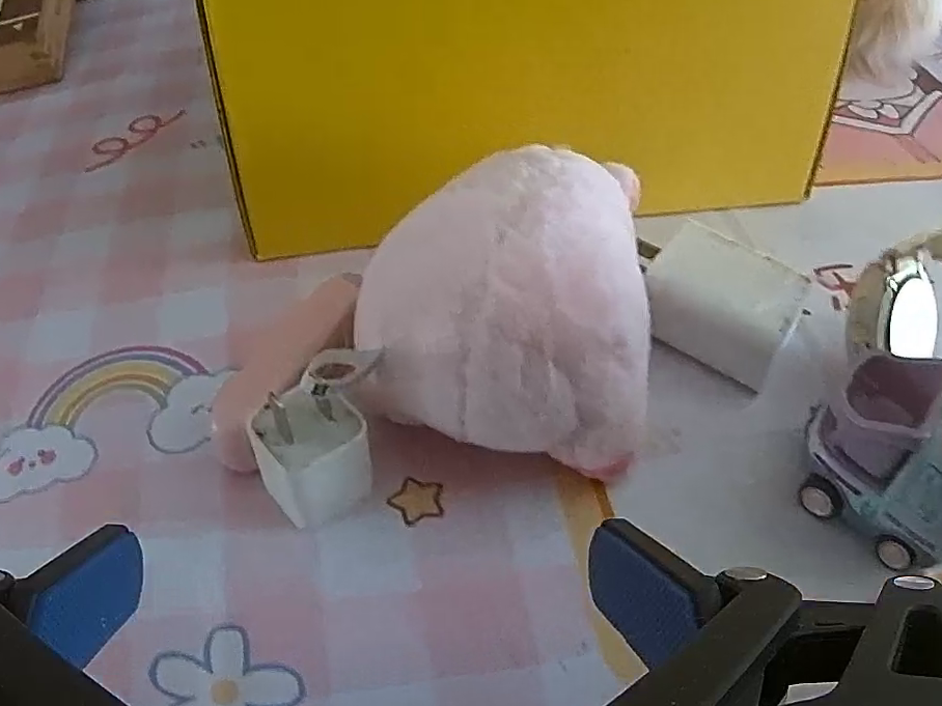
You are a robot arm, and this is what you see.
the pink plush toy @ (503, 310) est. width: 7.1cm.
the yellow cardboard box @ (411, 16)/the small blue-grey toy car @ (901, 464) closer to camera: The small blue-grey toy car.
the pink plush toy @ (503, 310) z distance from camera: 17.2cm.
